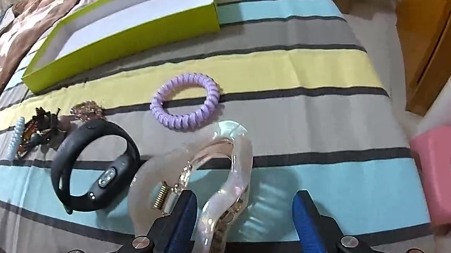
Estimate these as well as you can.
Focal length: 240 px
Q1. How far does the purple coil lie from the point of view of this shot (cm)? Reply in plain English.
A1. The z-distance from the camera to the purple coil is 16 cm.

Q2. How far into the scene is the pink stool seen at x=442, y=152, counting from the camera (cm)? Reply in plain English.
A2. Seen from the camera, the pink stool seen at x=442, y=152 lies at a depth of 44 cm.

Q3. How much jaw opening does the purple coil require (cm)? Reply in plain English.
A3. The breadth of the purple coil is about 5 cm.

